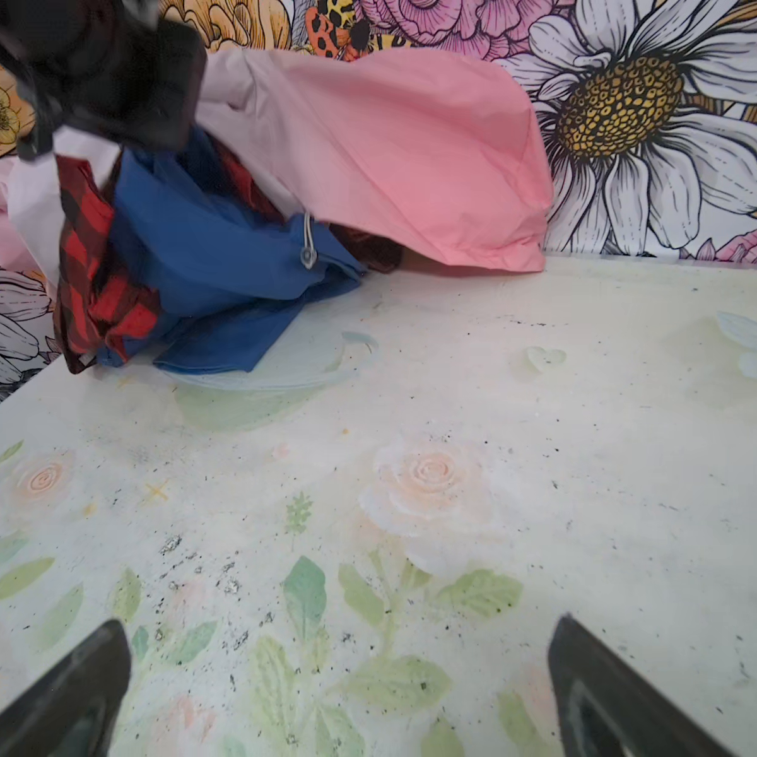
From the camera's perspective, does the hand sit right or left of the blue cloth at (195,245)? -> right
Which 3D move takes the red-and-black checked cloth at (107,308) to the blue cloth at (195,245), stated as camera left/right, up/down and forward/back distances? A rough figure will do. -> right by 9 centimeters, up by 5 centimeters, back by 2 centimeters
